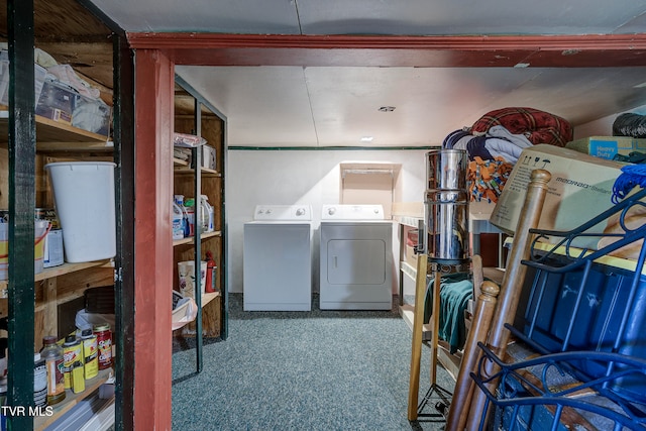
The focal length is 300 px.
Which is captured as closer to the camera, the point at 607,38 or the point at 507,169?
the point at 607,38

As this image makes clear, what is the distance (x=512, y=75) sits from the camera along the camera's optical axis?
1.55 meters

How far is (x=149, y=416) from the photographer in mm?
1225

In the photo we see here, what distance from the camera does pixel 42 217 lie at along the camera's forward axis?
1.14 m

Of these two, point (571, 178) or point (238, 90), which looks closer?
point (571, 178)

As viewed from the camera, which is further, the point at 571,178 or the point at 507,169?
the point at 507,169

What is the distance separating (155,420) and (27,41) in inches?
54.6

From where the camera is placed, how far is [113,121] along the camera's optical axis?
1186mm

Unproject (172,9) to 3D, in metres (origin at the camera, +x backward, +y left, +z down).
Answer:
(-1.01, 0.51, -0.69)

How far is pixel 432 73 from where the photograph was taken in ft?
5.05

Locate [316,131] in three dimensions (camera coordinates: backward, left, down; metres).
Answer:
(-2.88, 0.06, -0.81)

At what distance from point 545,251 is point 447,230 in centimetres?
47

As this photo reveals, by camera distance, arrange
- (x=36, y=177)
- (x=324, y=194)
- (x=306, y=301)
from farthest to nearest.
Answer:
1. (x=324, y=194)
2. (x=306, y=301)
3. (x=36, y=177)

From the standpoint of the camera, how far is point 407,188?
11.9ft

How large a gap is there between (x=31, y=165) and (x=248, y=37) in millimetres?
801

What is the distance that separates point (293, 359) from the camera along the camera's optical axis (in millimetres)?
2203

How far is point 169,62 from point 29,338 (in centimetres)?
108

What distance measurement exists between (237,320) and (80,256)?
2024 mm

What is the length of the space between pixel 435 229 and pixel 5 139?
1800 millimetres

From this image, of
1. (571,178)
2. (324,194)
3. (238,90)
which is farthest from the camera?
(324,194)

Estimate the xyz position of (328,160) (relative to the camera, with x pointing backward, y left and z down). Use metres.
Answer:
(-3.66, -0.07, -0.67)

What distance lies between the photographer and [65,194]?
3.57ft

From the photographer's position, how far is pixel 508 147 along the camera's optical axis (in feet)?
5.00
